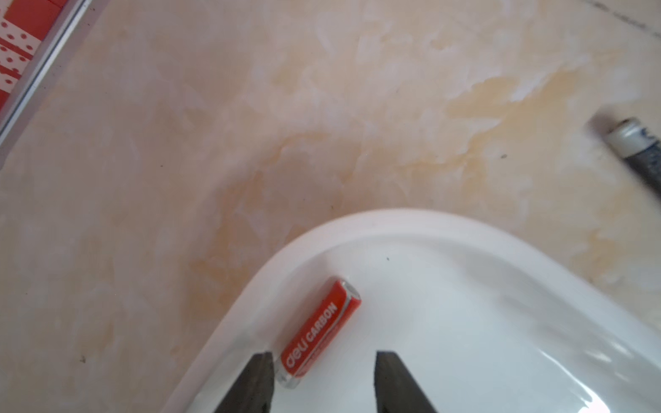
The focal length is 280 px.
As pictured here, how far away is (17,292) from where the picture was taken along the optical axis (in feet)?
0.59

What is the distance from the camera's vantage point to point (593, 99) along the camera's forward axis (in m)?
0.12

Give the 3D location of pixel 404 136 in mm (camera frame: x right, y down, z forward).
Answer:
(34, -31, 134)

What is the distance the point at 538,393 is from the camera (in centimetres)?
11.6

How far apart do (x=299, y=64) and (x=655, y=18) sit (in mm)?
148

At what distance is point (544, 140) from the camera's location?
0.12m

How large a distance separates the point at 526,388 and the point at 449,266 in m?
0.05

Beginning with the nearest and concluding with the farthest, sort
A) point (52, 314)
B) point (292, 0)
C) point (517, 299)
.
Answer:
point (517, 299) < point (292, 0) < point (52, 314)

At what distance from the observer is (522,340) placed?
0.12 meters

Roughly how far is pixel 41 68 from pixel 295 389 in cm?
28.7

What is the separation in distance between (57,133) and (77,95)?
0.03 meters

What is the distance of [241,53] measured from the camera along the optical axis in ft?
0.51

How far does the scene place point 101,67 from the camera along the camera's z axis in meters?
0.17

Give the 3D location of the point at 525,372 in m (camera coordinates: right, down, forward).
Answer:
(0.078, 0.063, 0.117)

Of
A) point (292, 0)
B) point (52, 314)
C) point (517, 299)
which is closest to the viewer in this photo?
point (517, 299)

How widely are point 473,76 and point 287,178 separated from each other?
9.6 cm

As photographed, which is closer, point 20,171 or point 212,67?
point 212,67

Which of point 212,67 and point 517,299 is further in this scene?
point 212,67

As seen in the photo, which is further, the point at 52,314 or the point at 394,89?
the point at 52,314

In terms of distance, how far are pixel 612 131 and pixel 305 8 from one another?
146 millimetres

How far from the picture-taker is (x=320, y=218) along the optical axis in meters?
0.14

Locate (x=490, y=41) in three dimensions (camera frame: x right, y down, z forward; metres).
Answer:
(0.071, -0.069, 0.128)

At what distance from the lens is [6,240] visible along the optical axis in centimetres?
18.4
